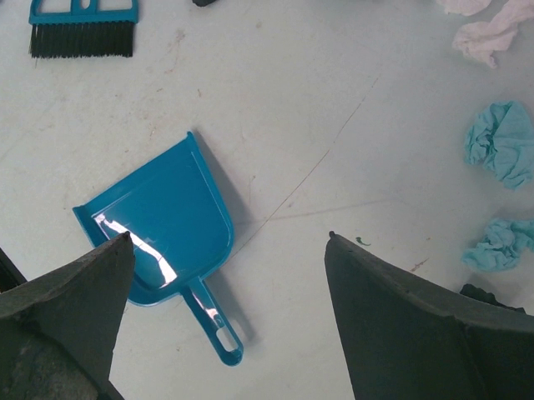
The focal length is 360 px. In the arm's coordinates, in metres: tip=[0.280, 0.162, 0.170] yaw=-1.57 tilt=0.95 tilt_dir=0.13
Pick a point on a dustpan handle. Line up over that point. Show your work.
Dustpan handle: pixel (198, 297)
Spot straight below the gripper: (262, 229)
Offset right in the picture ≈ -0.054 m
Offset up in the picture ≈ -0.058 m
Picture right, in the arm's axes = (cos(yaw), sin(yaw)) = (cos(-1.57), sin(-1.57)) = (0.001, -1.000)
Picture up, in the arm's axes = (-sin(yaw), cos(yaw)) = (1.000, 0.001)
Move = offset right × picture right + offset up × picture up = -0.054 × (0.001, -1.000) + (-0.058) × (1.000, 0.001) = (-0.058, 0.054) m
Goal = tip + move = (0.280, 0.162) + (-0.058, 0.054) = (0.222, 0.216) m
Length of the move = √((-0.058)² + 0.054²) = 0.079 m
Lined up before moving (within 0.02 m)? 0.079 ≥ 0.02, so no
